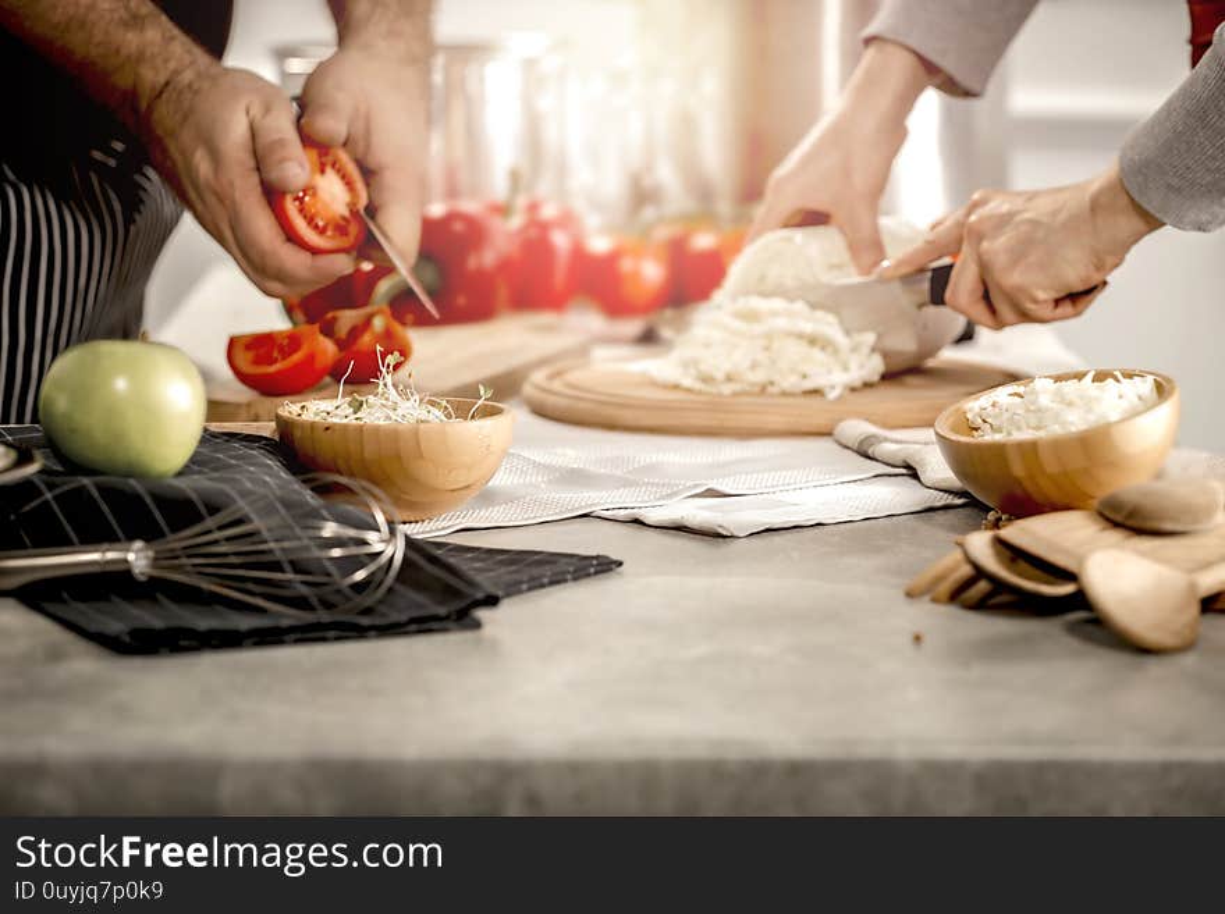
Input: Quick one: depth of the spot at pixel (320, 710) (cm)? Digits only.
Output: 87.3
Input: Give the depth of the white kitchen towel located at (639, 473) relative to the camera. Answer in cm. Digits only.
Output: 124.4
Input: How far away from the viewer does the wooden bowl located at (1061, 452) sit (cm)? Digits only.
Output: 104.6
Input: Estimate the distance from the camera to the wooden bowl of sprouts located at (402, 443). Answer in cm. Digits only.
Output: 108.4
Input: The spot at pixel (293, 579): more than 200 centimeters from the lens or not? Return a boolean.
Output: false
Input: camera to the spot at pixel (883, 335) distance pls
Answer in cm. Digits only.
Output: 149.2
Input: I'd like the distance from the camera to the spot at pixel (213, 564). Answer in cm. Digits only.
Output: 97.7
